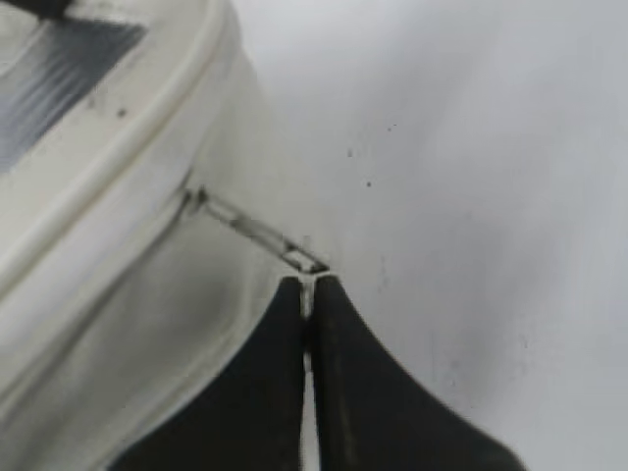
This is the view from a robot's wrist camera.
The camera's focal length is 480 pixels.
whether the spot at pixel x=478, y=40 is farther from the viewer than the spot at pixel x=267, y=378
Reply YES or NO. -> YES
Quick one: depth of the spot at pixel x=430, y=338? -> 150 millimetres from the camera.
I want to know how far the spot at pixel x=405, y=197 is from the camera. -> 166 millimetres, roughly.
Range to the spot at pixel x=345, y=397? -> 71 millimetres or so.
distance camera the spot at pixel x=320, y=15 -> About 197 millimetres.
